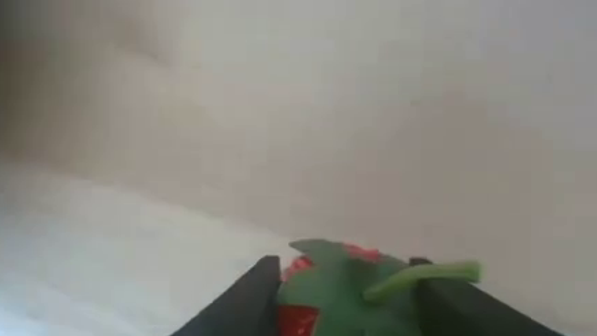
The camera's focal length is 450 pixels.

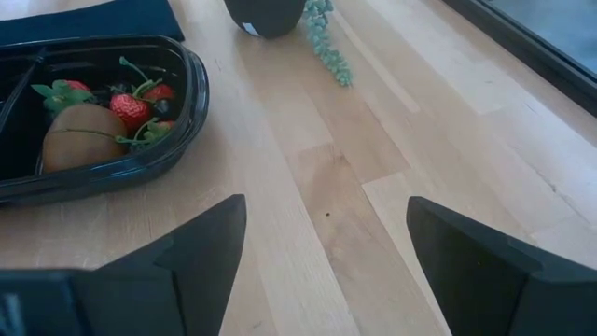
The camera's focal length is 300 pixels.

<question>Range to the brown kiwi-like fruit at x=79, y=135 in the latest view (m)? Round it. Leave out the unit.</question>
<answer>0.21</answer>
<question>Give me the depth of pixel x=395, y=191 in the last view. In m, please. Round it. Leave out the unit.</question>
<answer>0.23</answer>
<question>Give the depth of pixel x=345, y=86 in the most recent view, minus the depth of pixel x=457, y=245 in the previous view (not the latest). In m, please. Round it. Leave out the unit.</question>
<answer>0.16</answer>
